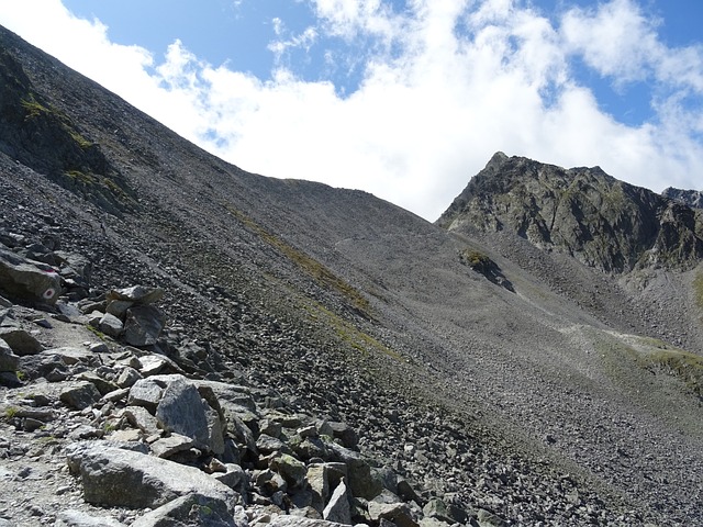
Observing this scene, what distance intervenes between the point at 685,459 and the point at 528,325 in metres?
33.2

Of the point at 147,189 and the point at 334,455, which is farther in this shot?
the point at 147,189

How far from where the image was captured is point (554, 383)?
53688 millimetres

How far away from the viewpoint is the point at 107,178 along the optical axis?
43219mm

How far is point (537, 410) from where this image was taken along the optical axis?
43125mm

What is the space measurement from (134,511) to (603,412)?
50.3m

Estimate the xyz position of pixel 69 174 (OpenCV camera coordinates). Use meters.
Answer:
(-20.00, -6.35, 38.47)

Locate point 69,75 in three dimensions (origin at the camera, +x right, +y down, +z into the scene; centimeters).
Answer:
(-3720, -2488, 7156)

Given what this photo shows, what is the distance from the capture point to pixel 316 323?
118 feet

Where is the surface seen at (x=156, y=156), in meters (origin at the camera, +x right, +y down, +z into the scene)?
(-23.99, -13.18, 66.69)

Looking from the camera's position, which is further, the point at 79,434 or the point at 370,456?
the point at 370,456

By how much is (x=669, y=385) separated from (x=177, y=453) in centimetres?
7138

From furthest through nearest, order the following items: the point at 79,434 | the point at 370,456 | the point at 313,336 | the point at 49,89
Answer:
the point at 49,89 > the point at 313,336 > the point at 370,456 > the point at 79,434

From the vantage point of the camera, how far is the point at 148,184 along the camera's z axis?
51.2 metres

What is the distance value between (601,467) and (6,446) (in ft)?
121

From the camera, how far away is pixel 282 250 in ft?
194

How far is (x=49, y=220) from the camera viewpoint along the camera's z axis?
25844mm

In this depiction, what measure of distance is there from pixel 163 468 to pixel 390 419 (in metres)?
18.7

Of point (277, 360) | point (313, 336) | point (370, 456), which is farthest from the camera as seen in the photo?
point (313, 336)

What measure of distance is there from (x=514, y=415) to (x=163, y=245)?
90.3ft

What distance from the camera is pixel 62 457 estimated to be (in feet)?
27.5

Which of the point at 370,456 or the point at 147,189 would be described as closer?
the point at 370,456

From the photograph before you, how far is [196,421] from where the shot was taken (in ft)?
32.3
